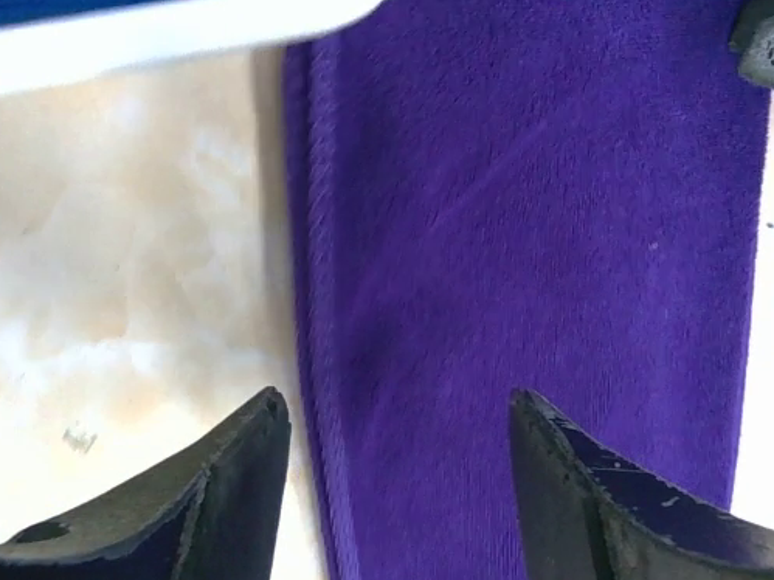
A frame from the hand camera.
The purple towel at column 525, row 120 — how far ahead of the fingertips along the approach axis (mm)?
Approximately 66 millimetres.
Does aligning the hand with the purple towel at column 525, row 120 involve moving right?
Yes.
